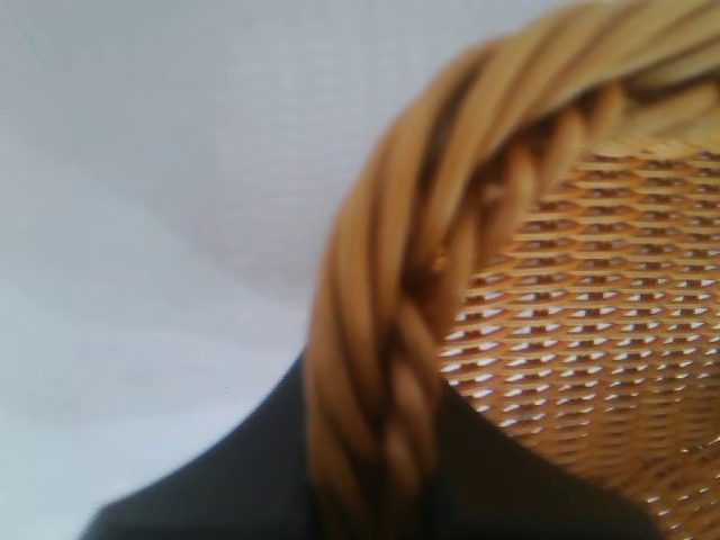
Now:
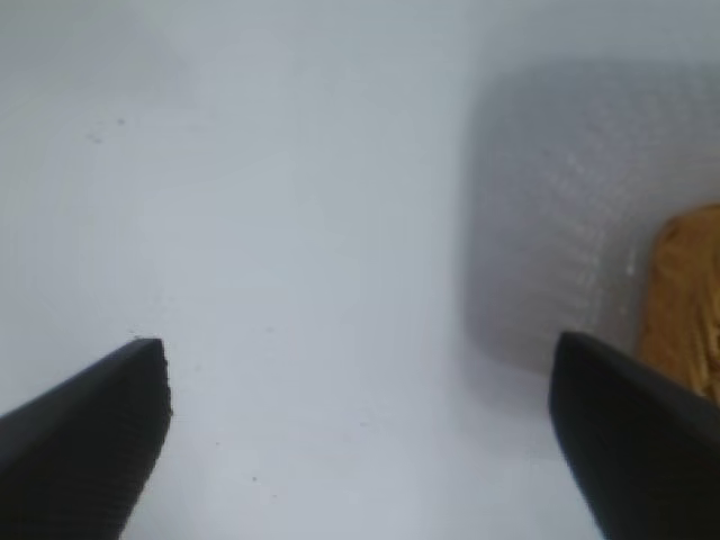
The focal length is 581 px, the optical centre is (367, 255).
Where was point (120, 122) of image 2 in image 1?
out of view
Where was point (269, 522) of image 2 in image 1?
out of view
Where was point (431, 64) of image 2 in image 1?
out of view
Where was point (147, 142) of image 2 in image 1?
out of view
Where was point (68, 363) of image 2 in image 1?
out of view
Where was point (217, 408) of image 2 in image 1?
out of view
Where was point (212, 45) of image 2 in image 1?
out of view
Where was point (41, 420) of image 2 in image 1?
on the gripper
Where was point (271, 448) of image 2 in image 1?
out of view
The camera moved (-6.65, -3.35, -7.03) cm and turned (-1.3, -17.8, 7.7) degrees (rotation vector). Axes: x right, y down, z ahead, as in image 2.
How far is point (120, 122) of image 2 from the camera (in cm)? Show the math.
Same point in image 1: out of view, so can't triangulate
Estimated depth ≈ 23.6 cm
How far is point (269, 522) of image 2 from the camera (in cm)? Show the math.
Same point in image 1: out of view, so can't triangulate
Estimated depth ≈ 29.2 cm
